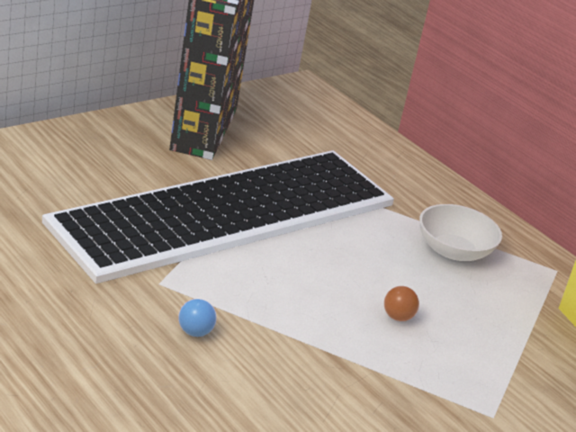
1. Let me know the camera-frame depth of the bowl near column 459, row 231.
1.52m
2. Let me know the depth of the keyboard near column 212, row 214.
1.44m
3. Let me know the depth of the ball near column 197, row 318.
1.24m
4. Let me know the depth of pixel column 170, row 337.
1.26m
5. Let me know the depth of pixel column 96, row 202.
1.43m
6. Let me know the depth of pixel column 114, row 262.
1.33m
